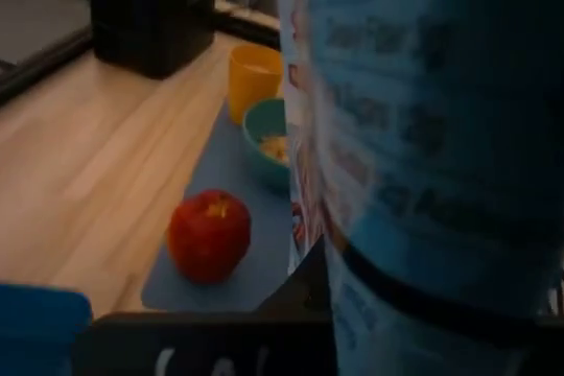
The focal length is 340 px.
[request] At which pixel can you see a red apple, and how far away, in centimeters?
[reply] 209,234, 28.5 centimetres
